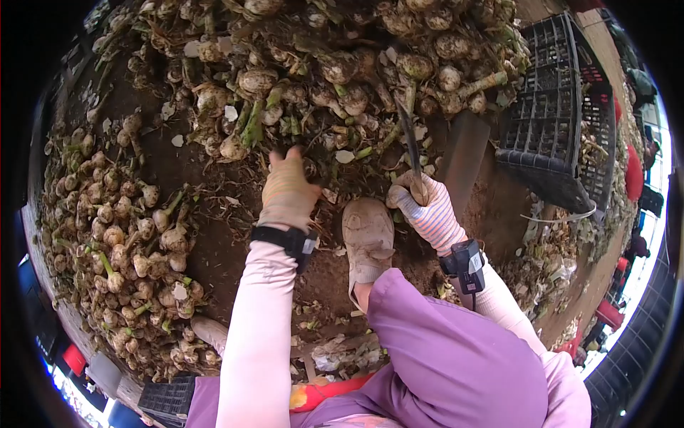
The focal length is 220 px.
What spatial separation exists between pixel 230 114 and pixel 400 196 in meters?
0.297

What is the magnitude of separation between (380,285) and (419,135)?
270mm

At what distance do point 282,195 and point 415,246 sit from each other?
0.302 meters

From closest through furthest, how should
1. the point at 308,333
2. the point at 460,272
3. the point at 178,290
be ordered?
1. the point at 460,272
2. the point at 178,290
3. the point at 308,333

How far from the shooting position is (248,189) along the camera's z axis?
1.256 feet

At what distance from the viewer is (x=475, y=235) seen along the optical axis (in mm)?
458

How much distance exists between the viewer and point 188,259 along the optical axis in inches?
15.70

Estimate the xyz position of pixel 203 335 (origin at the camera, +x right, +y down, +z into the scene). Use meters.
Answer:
(-0.356, 0.276, 0.396)

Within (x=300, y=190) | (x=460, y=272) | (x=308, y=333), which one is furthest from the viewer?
(x=308, y=333)

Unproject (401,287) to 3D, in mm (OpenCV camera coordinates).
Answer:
(65, 81, 261)

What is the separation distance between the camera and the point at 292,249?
10.23 inches

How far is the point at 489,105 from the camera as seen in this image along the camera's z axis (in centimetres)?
35.7

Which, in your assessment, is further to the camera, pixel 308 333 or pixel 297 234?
pixel 308 333

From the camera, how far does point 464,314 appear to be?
0.196 metres

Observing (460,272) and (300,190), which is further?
(300,190)

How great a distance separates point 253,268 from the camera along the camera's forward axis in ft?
0.786

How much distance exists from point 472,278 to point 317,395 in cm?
37.5

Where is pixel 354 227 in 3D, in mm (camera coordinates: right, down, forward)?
(8, 8, 382)

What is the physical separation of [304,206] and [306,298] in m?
0.273

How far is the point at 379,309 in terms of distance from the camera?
0.292 m

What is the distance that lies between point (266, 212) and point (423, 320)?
0.762 feet

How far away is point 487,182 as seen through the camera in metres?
0.420
